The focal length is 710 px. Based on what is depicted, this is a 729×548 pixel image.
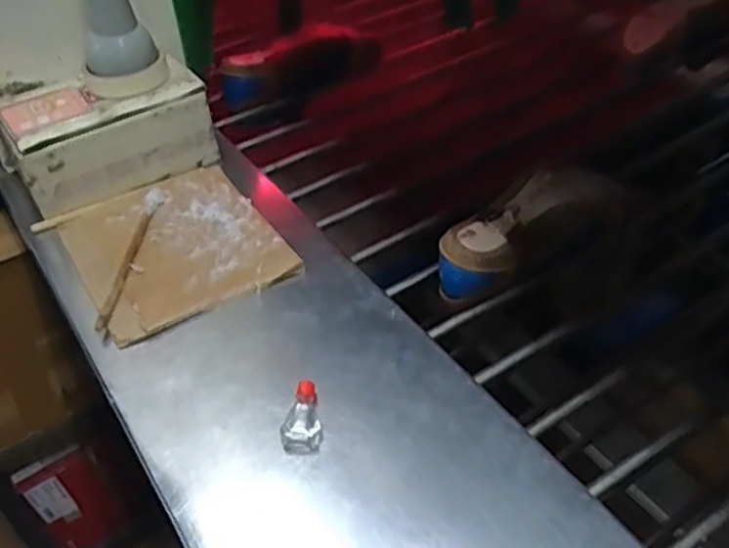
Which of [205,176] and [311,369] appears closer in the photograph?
[311,369]

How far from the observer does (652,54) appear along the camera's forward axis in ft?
3.252

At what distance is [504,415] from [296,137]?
0.530 meters

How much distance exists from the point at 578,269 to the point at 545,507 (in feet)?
1.833

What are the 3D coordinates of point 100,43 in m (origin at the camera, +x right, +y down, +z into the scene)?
(-0.263, -0.229, 0.710)

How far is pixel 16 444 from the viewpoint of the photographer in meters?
0.976

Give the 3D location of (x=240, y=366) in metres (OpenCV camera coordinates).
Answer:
(-0.099, 0.074, 0.571)

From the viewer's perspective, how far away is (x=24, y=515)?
44.80 inches

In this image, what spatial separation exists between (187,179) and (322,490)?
399 millimetres

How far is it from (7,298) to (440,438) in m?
0.581

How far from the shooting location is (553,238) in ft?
2.200

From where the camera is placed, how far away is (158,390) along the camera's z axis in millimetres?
554

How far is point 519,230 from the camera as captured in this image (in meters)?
0.659

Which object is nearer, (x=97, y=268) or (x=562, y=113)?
(x=97, y=268)

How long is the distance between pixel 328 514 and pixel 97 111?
46.1cm

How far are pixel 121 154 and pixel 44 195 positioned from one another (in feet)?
0.273

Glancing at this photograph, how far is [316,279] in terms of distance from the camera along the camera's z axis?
641 millimetres

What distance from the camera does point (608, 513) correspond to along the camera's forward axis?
46.3 centimetres

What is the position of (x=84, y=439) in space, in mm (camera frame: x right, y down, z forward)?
(-423, 250, 1080)

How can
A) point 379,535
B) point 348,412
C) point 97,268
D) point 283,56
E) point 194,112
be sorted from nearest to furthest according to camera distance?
point 379,535
point 348,412
point 97,268
point 194,112
point 283,56

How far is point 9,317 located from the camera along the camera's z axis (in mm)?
854

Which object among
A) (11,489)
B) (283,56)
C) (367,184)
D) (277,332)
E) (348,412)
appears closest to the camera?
(348,412)

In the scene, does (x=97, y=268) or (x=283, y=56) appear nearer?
(x=97, y=268)
